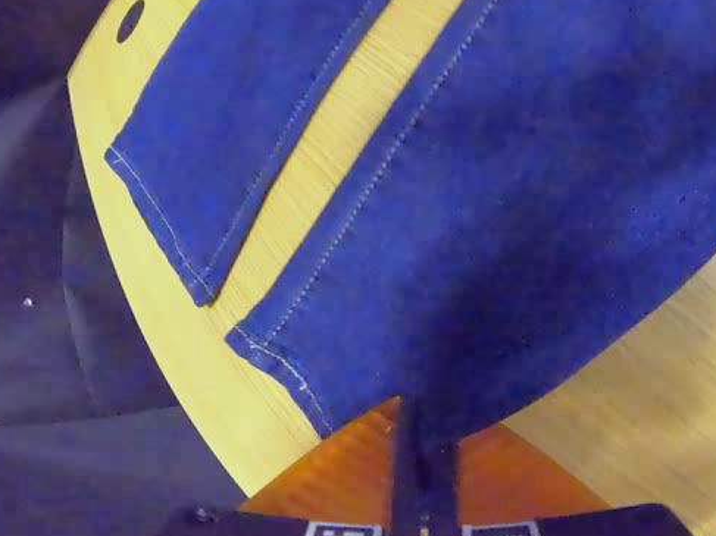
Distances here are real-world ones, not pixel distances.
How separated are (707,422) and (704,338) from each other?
3.5 cm

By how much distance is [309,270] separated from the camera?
221 mm

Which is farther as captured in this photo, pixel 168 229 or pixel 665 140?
pixel 168 229

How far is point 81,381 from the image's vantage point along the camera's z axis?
1.735 ft

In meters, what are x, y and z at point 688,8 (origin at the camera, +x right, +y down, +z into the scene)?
(0.121, -0.105, 0.115)

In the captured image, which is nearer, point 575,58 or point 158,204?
point 575,58

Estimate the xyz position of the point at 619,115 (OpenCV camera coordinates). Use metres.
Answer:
(0.092, -0.059, 0.139)

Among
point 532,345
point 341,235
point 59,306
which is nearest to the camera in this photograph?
point 532,345

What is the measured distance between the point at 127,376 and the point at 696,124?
0.653 m

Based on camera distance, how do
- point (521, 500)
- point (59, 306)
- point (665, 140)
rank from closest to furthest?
point (521, 500), point (665, 140), point (59, 306)

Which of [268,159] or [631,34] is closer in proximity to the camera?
[631,34]

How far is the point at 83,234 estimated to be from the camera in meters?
0.593

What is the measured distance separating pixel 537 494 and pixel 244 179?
0.225m

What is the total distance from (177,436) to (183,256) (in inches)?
15.57

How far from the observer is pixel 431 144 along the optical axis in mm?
185

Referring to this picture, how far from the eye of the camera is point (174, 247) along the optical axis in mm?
286

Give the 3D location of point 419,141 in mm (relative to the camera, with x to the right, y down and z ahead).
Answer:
(25, -60, 188)

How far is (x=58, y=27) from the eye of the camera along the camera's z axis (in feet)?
1.487

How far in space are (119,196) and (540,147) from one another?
33.8cm

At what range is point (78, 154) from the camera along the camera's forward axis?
0.579m

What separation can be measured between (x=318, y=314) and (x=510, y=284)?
91 mm

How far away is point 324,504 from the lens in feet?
0.293

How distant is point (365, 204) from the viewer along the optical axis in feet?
0.668
